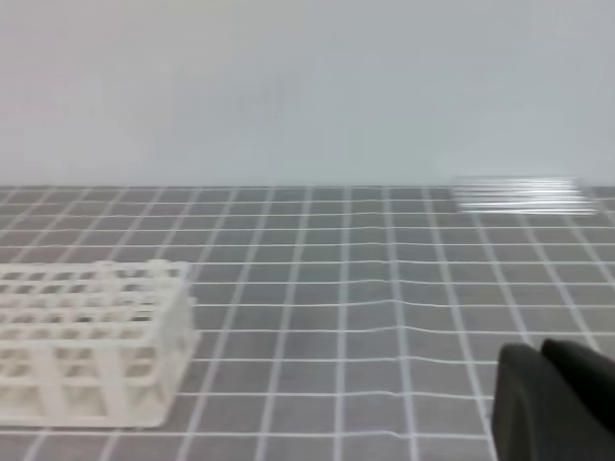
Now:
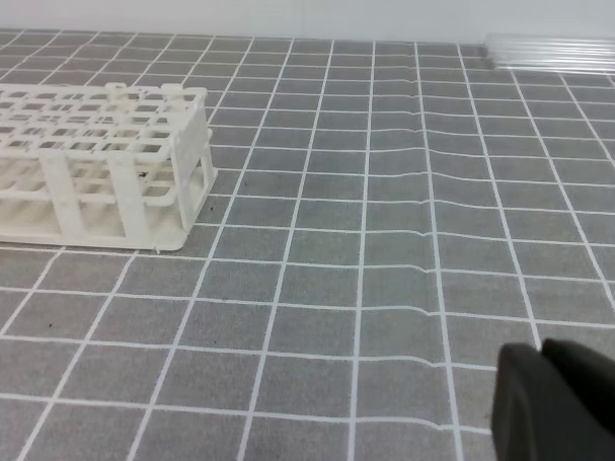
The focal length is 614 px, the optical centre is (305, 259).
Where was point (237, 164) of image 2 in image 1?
[218, 324]
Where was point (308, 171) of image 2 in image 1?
[286, 329]
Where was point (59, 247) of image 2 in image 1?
[42, 429]
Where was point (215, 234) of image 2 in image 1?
[195, 404]
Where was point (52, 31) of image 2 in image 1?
[44, 188]
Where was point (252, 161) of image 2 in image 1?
[233, 320]
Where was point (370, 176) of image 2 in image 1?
[345, 332]
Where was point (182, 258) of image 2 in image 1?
[163, 435]
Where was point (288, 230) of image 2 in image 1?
[266, 396]
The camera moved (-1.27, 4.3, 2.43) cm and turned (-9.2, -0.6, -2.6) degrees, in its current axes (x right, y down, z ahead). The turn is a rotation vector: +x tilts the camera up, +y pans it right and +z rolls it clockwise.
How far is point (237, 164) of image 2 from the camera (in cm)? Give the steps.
Same point in image 1: (218, 324)
Lens distortion: small
With the camera's turn undone = (218, 324) rotated by (9.2, 0.6, 2.6) degrees = (224, 221)
Disparity in y = 221 - 164 = 57 px
Pixels from centre = 221 - 259 = -38 px
Depth = (focal length * move down - pixels from centre * move ahead) / disparity = (614 * 4.3 - (-38) * 2.43) / 57 = (2640.2 - (-92.34)) / 57 = 2732.54 / 57 = 47.9 cm
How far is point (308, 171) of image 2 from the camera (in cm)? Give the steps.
Same point in image 1: (286, 329)
Lens distortion: small
With the camera's turn undone = (286, 329) rotated by (9.2, 0.6, 2.6) degrees = (292, 229)
Disparity in y = 229 - 171 = 58 px
Pixels from centre = 229 - 259 = -30 px
Depth = (focal length * move down - pixels from centre * move ahead) / disparity = (614 * 4.3 - (-30) * 2.43) / 58 = (2640.2 - (-72.9)) / 58 = 2713.1 / 58 = 46.8 cm
